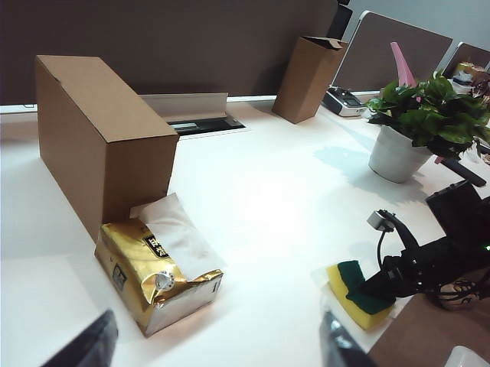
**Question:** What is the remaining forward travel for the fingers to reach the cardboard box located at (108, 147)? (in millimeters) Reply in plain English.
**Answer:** Roughly 283 millimetres.

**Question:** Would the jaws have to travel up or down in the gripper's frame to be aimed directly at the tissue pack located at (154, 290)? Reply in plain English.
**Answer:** In the gripper frame, pointing straight at the tissue pack located at (154, 290) requires the gripper to move down.

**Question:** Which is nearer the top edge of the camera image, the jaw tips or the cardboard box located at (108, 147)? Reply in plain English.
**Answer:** The cardboard box located at (108, 147) is closer to the top edge than the jaw tips.

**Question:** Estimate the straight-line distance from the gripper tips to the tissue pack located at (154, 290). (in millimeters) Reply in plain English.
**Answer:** The fingertips are 310 millimetres from the tissue pack located at (154, 290).

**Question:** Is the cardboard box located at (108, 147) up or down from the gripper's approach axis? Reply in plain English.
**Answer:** For pointing at the cardboard box located at (108, 147), the required vertical shift in the gripper's frame is down.

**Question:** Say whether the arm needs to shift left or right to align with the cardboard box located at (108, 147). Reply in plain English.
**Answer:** It's left for the cardboard box located at (108, 147).

